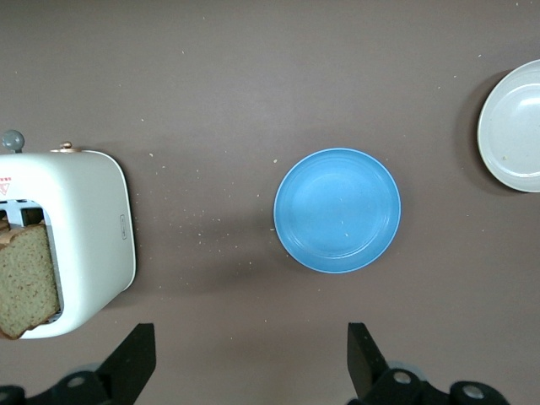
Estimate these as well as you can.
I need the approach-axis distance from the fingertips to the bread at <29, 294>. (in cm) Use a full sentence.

The forward distance from the fingertips along the approach axis to the bread at <29, 294> is 18.3 cm.

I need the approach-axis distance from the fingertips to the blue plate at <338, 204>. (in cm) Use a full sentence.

The forward distance from the fingertips along the approach axis to the blue plate at <338, 204> is 36.6 cm.

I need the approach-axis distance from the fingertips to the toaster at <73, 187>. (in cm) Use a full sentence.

The forward distance from the fingertips along the approach axis to the toaster at <73, 187> is 22.1 cm.

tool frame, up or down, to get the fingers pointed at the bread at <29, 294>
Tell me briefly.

It's down in the gripper's frame.

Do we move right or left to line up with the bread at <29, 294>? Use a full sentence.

Relative to my fingers, the bread at <29, 294> is on my left.

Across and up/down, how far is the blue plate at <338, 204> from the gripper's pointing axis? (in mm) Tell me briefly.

Move the gripper 115 mm right and 33 mm up.

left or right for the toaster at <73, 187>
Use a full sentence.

From the hand's current position, the toaster at <73, 187> is to the left.

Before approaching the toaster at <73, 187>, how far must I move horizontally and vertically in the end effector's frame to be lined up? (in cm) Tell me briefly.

Shift 22.3 cm left and 6.4 cm up.

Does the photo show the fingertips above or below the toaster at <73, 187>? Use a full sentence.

The fingertips appear below the toaster at <73, 187> in the photo.

